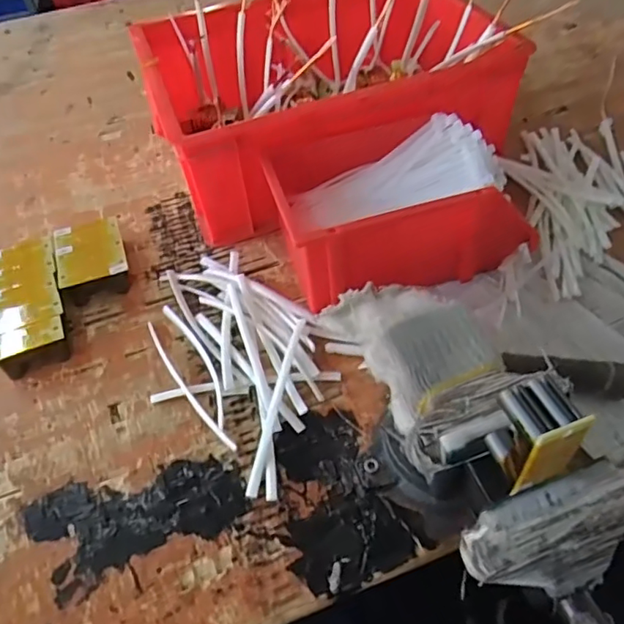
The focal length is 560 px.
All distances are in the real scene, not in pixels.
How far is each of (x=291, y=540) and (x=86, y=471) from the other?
186 mm

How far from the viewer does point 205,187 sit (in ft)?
1.96

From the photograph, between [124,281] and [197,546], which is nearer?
[197,546]

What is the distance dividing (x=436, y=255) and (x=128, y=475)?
351 millimetres

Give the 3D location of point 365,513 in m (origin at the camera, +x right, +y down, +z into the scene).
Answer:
(0.042, 0.158, 0.442)

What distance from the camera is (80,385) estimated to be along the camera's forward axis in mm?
539

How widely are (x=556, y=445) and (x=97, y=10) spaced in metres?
1.31

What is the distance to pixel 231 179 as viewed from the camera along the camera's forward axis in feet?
1.97

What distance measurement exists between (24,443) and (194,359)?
0.540 feet

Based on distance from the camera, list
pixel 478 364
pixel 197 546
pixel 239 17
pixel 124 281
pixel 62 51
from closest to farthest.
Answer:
pixel 478 364
pixel 197 546
pixel 124 281
pixel 239 17
pixel 62 51

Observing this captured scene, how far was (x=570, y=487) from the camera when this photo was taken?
1.025 feet

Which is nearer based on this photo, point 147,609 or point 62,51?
point 147,609

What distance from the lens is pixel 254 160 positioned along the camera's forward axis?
58.9 centimetres

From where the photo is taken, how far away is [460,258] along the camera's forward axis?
0.58m

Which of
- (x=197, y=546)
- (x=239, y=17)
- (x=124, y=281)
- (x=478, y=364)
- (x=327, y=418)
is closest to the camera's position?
(x=478, y=364)

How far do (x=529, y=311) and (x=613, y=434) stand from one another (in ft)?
0.46

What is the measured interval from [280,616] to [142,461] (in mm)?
170

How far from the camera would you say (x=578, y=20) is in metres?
1.03

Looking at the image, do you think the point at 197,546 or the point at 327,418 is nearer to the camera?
the point at 197,546

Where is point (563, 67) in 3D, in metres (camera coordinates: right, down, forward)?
(0.402, -0.391, 0.898)

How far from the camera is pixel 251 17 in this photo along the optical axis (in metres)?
0.69

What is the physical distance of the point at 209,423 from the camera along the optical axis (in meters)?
0.49

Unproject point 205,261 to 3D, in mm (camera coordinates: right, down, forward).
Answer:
(-122, -58, 644)
